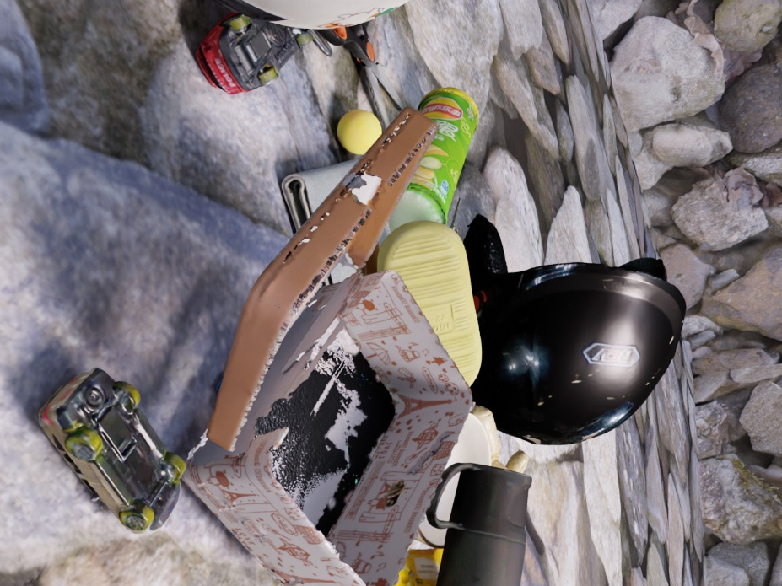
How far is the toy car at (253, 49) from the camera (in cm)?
56.7
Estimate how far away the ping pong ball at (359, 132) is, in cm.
70.1
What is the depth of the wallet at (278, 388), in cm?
55.9
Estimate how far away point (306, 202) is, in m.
0.643
